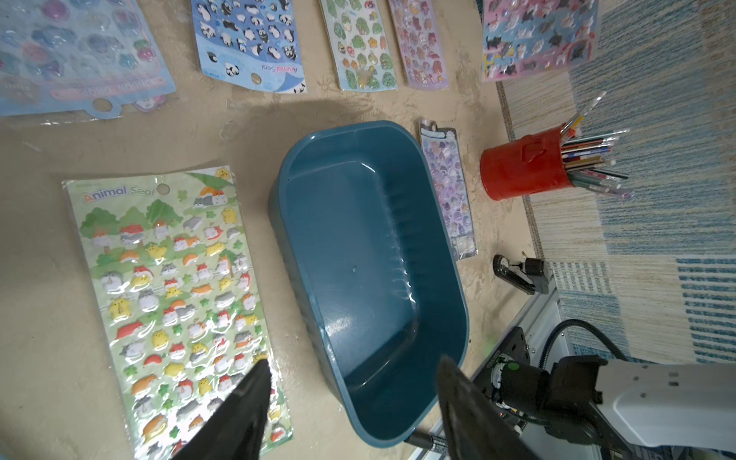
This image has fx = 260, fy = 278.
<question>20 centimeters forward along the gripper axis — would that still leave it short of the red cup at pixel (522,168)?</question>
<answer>yes</answer>
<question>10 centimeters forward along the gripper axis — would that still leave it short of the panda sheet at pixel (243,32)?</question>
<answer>yes</answer>
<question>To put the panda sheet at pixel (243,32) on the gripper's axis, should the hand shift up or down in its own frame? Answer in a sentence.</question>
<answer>Move up.</answer>
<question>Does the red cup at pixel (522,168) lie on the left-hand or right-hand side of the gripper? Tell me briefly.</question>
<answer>Confirmed: right.</answer>
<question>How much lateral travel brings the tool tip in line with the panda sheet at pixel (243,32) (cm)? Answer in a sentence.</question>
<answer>My estimate is 10.1 centimeters to the left.</answer>
